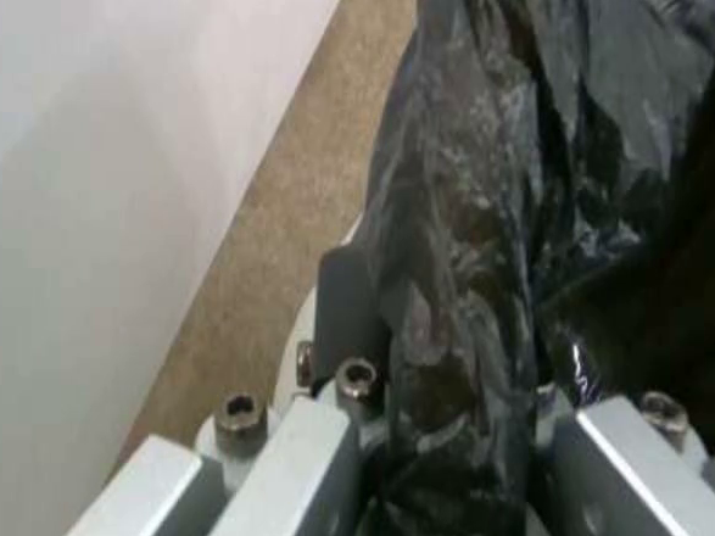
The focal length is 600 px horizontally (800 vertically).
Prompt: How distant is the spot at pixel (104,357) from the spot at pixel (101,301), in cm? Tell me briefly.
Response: Best guess: 3.4 centimeters.

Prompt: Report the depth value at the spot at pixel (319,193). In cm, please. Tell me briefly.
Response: 55.9 centimeters from the camera.

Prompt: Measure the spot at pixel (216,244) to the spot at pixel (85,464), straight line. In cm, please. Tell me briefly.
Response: Close to 16.5 centimeters.

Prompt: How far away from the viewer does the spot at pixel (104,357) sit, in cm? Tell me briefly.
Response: The camera is 36.6 centimeters from the spot at pixel (104,357).

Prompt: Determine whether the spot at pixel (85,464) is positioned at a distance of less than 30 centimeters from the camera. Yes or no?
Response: No

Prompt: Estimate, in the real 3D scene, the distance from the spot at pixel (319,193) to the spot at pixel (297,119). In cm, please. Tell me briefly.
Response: Just about 7.4 centimeters.

